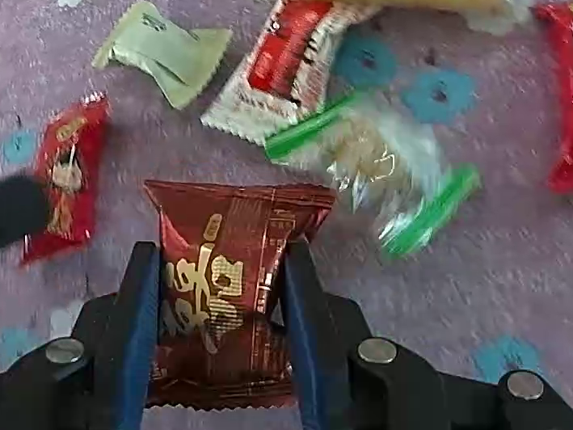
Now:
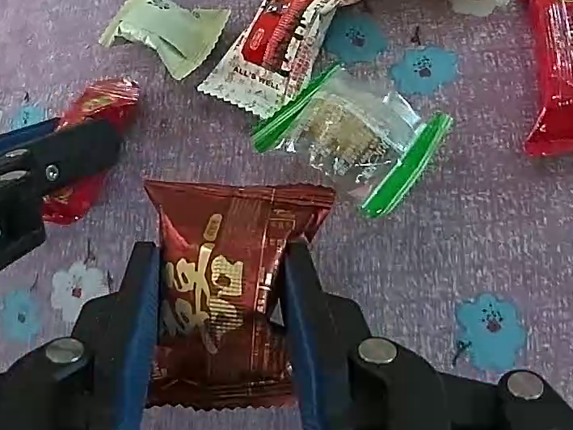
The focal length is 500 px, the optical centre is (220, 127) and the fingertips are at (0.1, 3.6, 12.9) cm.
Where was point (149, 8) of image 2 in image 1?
[145, 29]
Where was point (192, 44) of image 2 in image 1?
[191, 69]
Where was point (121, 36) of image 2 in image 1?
[115, 59]
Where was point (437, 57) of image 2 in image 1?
[453, 81]
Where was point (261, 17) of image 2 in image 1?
[266, 40]
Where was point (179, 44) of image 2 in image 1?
[177, 70]
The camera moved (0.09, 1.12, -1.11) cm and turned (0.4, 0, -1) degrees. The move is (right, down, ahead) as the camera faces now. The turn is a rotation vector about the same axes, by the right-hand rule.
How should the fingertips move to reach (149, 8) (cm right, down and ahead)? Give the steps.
Same point in image 1: (145, 29)
Lens distortion: small
Without the rotation = (145, 29) rotated by (-0.4, 0, 1) degrees = (147, 31)
Disparity in y = 31 - 8 = 23 px
Pixels from centre = 31 - 127 = -96 px
Depth = (focal length * move down - pixels from centre * move ahead) / disparity = (500 * 1.12 - (-96) * (-1.11)) / 23 = (560 - 106.56) / 23 = 453.44 / 23 = 19.7 cm
Right of the camera: about -2.9 cm
Down from the camera: about -4.8 cm
From the fingertips = (right, down, depth) - fingertips = (-2.9, -4.8, 19.7) - (0.1, 3.6, 12.9) = (-3.0, -8.4, 6.8) cm
Between the fingers? no
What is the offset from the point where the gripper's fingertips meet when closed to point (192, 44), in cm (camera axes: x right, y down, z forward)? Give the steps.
Same point in image 1: (191, 69)
Lens distortion: small
Without the rotation = (191, 69) rotated by (-0.4, 0, 1) degrees = (192, 72)
Disparity in y = 72 - 44 = 28 px
Pixels from centre = 72 - 127 = -55 px
Depth = (focal length * move down - pixels from centre * move ahead) / disparity = (500 * 1.12 - (-55) * (-1.11)) / 28 = (560 - 61.05) / 28 = 498.95 / 28 = 17.8 cm
Right of the camera = (x - centre x) * depth / focal length = (192 - 220) * 17.8 / 500 = -1.0 cm
Down from the camera = (y - centre y) * depth / focal length = (44 - 127) * 17.8 / 500 = -3.0 cm
From the fingertips = (right, down, depth) - fingertips = (-1.0, -3.0, 17.8) - (0.1, 3.6, 12.9) = (-1.1, -6.6, 4.9) cm
Between the fingers? no
